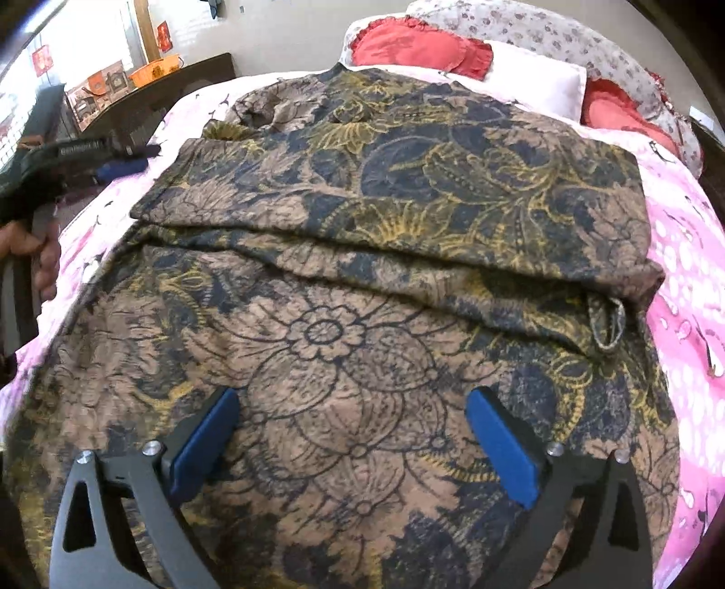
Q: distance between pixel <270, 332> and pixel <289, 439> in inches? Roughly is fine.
Roughly 2 inches.
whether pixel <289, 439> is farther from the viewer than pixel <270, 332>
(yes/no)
No.
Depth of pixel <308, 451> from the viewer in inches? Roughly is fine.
About 4 inches.
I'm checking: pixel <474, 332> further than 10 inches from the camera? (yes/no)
No.
